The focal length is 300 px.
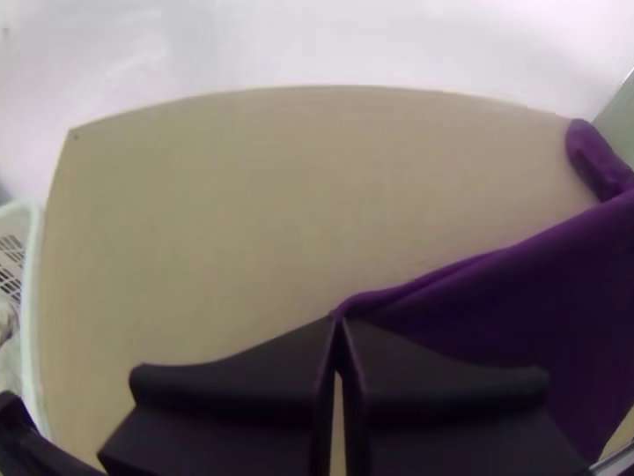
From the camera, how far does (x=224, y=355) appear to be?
0.23m

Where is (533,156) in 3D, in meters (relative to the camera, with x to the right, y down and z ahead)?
(0.374, -0.146, 0.418)

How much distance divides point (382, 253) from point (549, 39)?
2.360ft

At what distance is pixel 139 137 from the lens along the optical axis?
323mm

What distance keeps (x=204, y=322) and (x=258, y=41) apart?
443mm

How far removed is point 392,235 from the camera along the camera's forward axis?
304 mm

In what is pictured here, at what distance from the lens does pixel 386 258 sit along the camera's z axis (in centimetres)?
29.2

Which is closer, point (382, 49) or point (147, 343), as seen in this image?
point (147, 343)

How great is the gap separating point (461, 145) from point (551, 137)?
0.979 feet

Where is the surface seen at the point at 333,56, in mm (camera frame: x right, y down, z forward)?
(25, -333, 488)

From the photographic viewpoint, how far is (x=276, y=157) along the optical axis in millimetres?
330

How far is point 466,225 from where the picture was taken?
0.33 metres

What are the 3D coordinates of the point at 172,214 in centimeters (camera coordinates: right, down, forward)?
(-14.7, -2.4, 28.3)

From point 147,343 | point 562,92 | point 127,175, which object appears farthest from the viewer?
point 562,92

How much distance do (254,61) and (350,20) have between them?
0.595 feet

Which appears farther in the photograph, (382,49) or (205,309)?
(382,49)

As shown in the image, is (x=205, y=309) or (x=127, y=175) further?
(x=127, y=175)

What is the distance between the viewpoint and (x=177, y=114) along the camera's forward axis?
13.66 inches

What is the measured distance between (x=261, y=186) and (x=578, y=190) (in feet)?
1.81

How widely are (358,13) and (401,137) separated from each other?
26.0cm

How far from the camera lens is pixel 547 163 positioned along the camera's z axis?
16.52 inches

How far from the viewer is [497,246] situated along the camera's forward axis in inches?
12.51

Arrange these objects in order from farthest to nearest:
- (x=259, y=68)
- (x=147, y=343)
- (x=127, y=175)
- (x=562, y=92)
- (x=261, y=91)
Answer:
(x=562, y=92), (x=259, y=68), (x=261, y=91), (x=127, y=175), (x=147, y=343)
